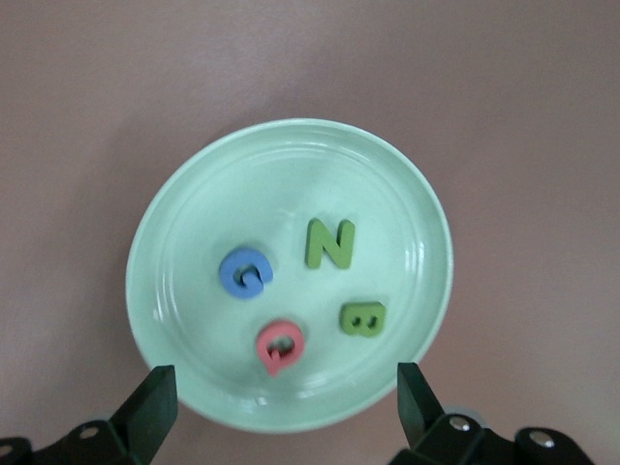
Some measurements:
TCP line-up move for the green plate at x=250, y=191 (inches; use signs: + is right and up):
-1.0, 3.1
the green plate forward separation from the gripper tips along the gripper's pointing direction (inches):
2.8
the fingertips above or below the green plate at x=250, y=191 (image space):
below
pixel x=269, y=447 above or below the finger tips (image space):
below
